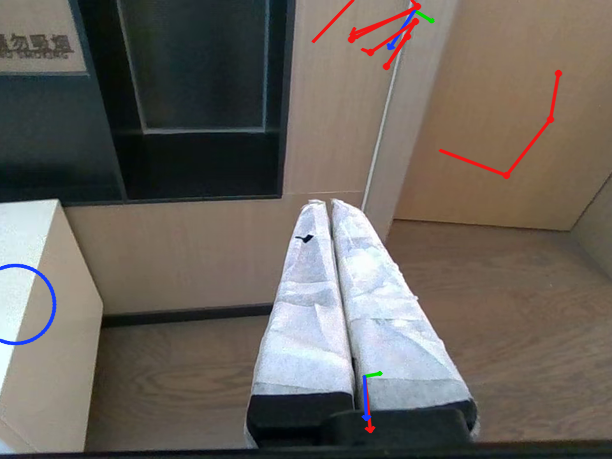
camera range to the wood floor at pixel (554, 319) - 113.0 cm
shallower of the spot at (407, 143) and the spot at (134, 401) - the spot at (407, 143)
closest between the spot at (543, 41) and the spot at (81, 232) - the spot at (81, 232)
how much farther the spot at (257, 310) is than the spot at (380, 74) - 37.7 cm
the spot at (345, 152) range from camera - 74.5 cm
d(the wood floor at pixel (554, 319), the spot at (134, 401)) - 107.6 cm
